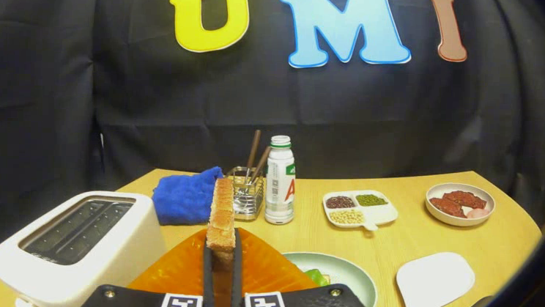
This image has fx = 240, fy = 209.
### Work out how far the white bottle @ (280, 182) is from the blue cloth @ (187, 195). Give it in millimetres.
approximately 210 mm

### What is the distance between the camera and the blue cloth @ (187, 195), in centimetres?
approximately 50.8 cm

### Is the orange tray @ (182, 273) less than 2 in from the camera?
no

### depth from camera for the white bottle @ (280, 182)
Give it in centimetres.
approximately 47.4 cm

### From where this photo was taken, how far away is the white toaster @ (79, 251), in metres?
approximately 0.139 m

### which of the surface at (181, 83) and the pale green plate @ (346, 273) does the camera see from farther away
the surface at (181, 83)

